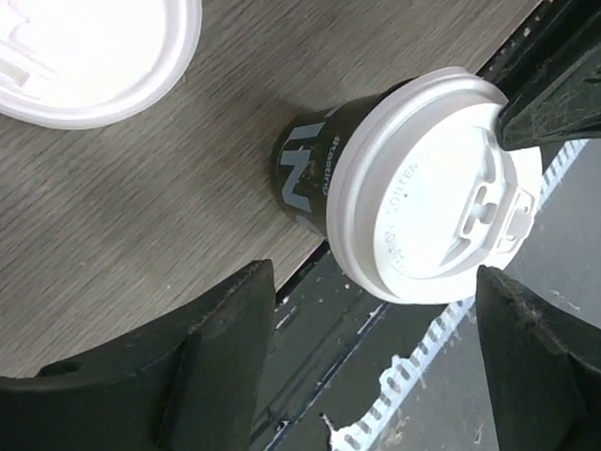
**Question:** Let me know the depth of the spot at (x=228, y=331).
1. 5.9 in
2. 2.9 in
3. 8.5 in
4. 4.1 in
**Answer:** 4. 4.1 in

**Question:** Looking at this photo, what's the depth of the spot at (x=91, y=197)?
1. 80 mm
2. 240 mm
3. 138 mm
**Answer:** 2. 240 mm

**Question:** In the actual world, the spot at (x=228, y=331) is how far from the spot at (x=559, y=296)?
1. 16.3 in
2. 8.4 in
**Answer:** 1. 16.3 in

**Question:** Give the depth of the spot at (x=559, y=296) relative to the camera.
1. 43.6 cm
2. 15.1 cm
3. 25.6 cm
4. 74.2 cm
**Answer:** 1. 43.6 cm

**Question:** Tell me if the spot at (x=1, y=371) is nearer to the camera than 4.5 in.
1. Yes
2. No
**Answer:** 2. No

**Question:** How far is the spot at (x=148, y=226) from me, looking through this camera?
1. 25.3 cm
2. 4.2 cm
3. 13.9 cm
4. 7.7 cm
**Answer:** 1. 25.3 cm

